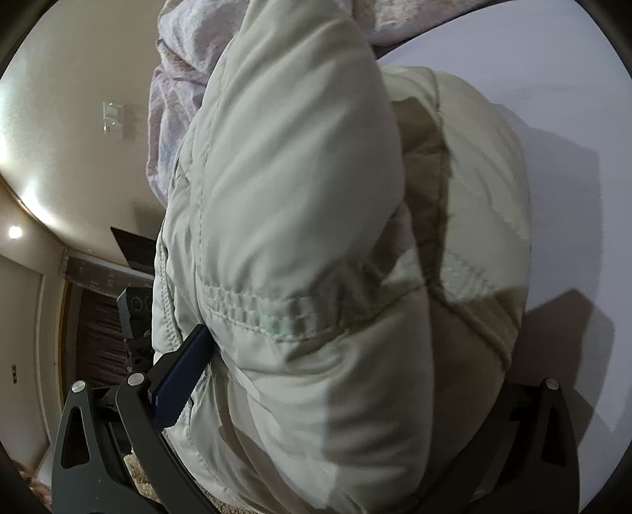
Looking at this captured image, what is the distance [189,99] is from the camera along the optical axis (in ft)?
1.090

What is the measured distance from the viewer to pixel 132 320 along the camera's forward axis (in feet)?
0.762

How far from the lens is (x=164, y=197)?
0.658m

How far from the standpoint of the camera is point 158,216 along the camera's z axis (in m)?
1.110

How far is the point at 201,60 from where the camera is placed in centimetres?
26.6

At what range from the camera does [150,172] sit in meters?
0.598

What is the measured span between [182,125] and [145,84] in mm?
222

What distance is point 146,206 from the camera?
1013 mm

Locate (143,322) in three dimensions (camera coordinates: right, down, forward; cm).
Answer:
(-22.0, 8.5, 24.8)

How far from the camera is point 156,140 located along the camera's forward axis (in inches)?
17.84

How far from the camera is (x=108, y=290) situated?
7.900 feet

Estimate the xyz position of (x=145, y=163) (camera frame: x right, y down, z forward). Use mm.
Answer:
(-625, -343, 692)

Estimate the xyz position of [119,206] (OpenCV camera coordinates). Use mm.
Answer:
(-1073, -275, 1002)
